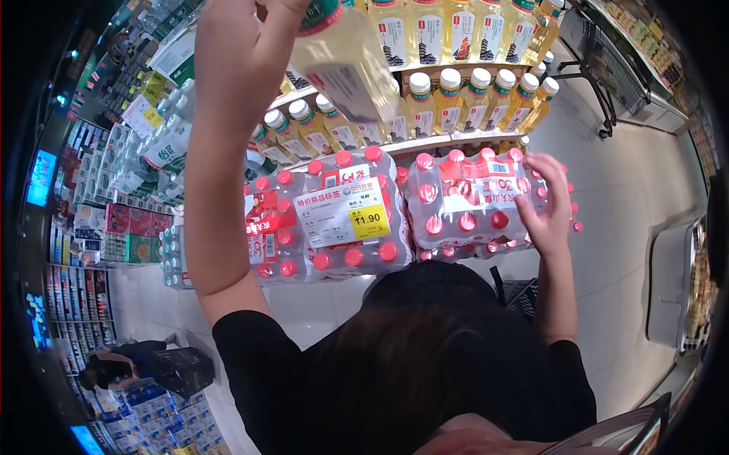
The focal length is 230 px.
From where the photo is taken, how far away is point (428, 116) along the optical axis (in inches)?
18.20

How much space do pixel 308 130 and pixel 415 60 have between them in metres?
0.273

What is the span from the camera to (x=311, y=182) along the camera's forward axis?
0.476 meters

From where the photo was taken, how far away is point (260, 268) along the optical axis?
431 millimetres

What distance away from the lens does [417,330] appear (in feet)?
0.767

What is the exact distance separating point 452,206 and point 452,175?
57 millimetres

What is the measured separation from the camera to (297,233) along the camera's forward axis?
17.30 inches

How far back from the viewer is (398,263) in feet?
1.411

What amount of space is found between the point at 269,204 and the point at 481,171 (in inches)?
16.16

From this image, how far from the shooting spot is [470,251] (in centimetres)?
63.3

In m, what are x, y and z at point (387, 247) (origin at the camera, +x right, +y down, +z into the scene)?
(0.029, 0.028, 0.379)

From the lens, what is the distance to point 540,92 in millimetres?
385

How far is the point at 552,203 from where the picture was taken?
8.12 inches

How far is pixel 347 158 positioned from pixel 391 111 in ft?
0.679

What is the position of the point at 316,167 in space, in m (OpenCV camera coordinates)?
(-0.104, -0.123, 0.436)

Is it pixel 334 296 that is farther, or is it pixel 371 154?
pixel 334 296

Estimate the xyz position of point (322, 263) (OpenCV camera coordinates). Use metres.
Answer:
(-0.083, 0.059, 0.403)

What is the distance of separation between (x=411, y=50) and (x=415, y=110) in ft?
0.475

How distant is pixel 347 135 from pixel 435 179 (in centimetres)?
24.3
